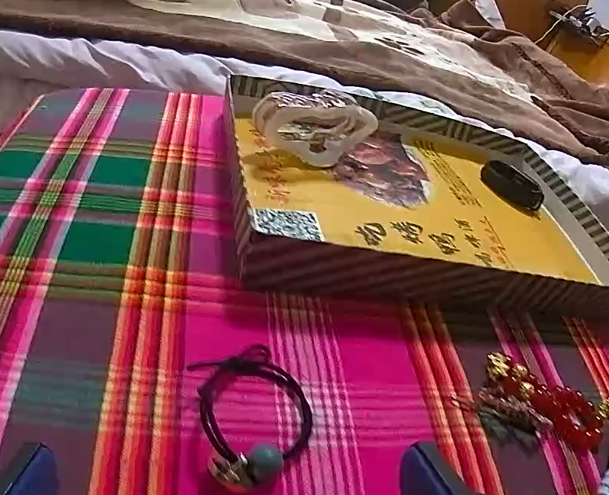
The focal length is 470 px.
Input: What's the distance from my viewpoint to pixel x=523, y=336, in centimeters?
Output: Around 26.5 cm.
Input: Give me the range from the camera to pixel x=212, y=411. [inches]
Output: Around 6.8 in.
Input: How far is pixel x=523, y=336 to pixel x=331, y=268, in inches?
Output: Around 5.3 in.
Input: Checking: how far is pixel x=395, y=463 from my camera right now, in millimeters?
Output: Around 176 mm.
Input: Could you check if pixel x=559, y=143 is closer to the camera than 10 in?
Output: No.
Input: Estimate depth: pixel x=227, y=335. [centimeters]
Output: Around 20.5 cm.
